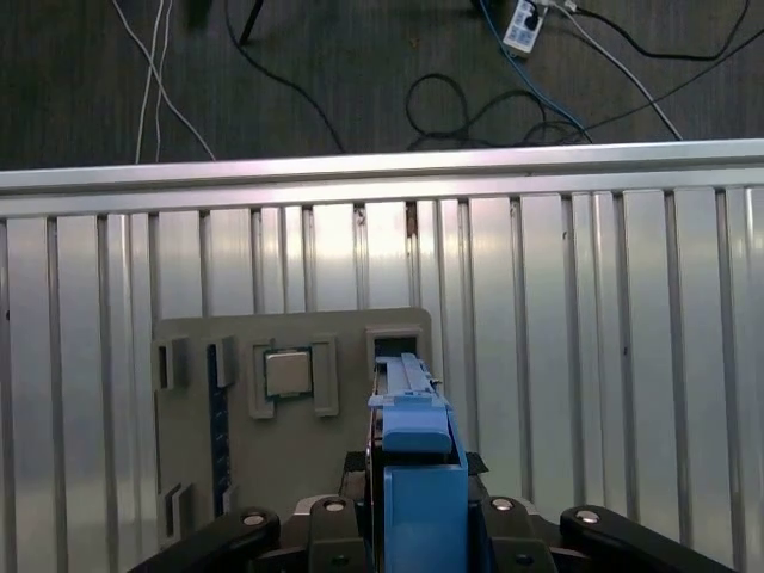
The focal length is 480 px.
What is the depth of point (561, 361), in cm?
36.3
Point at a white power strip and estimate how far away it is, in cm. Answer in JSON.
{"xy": [521, 36], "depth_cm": 119.0}
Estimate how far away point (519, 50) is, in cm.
119.1
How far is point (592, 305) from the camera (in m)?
0.36
